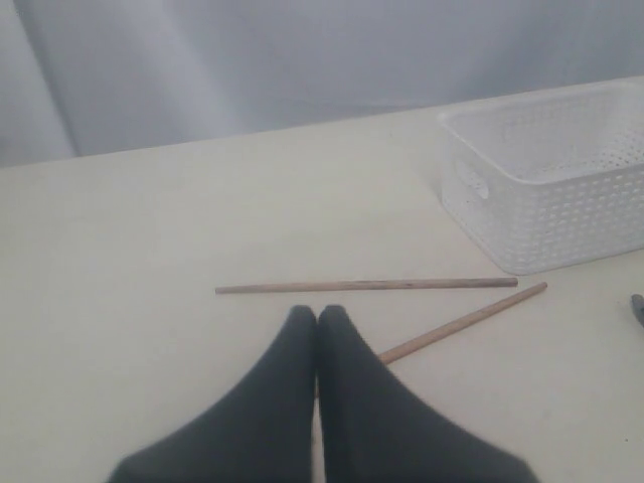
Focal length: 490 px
Query: Depth estimate for the surface at <330, 222>, please. (in cm) No need to be exact. Say it as you would aloud.
Result: Forty-seven centimetres.
Query: Depth estimate for the surface at <49, 20>, please. (in cm) No need to be exact. Say it as you would aloud.
Result: Fifty-eight centimetres.
Query: Depth estimate for the surface at <276, 437>, please. (in cm) No need to be exact. Say it as you would aloud.
Result: Six centimetres.
